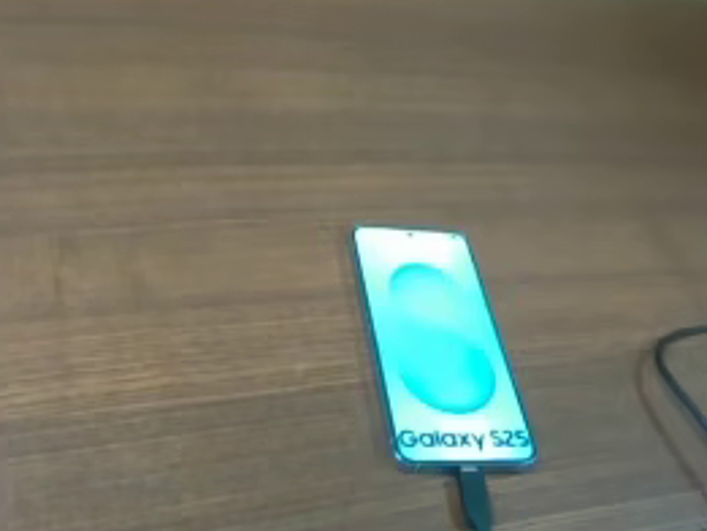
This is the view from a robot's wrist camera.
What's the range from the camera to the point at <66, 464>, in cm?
roughly 36.0cm
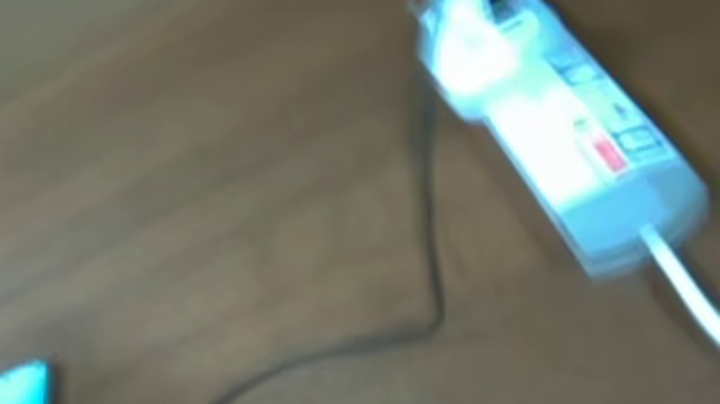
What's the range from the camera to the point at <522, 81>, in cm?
roughly 40.4cm
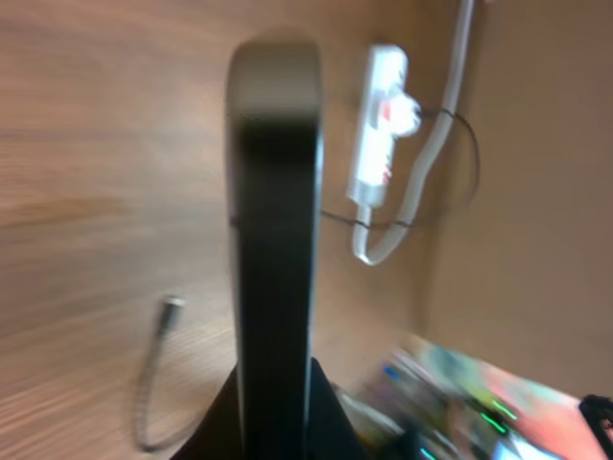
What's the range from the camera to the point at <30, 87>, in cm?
roughly 23.7cm
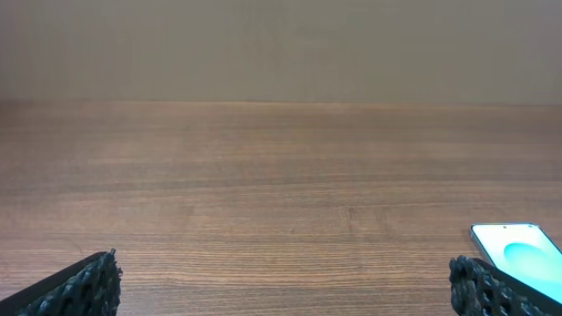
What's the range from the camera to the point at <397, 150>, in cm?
roughly 49.1cm
